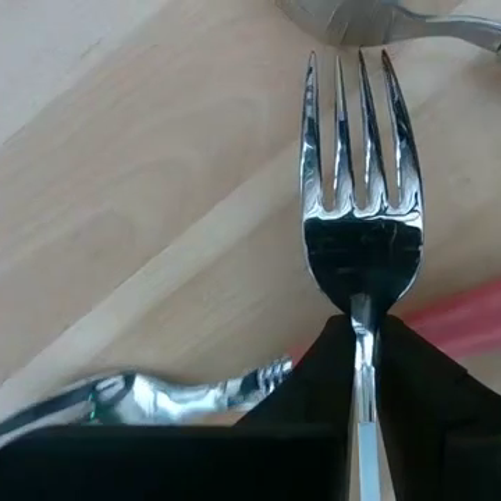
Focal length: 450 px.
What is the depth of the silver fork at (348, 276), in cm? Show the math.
True size ≈ 2.2 cm
Opposite edges: (313, 276), (415, 276)
Size in the image = 415 − 313 = 102 px
Distance from the camera = focal length × true size / size in the image = 450 × 2.2 / 102 = 9.7 cm
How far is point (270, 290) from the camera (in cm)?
12.4
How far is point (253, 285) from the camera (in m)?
0.124
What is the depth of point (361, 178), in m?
0.104
